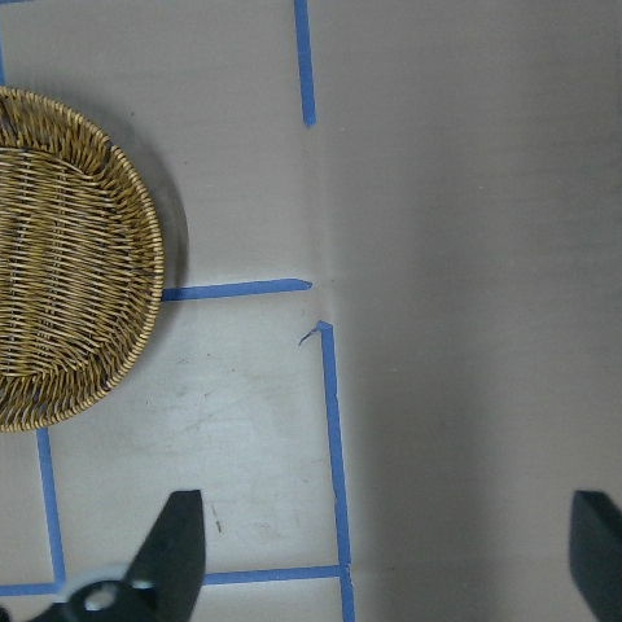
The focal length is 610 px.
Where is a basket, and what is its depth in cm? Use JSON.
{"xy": [26, 187], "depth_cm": 46.1}
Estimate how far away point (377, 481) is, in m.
0.487
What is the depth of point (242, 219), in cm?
46.5
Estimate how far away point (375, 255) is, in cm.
46.7
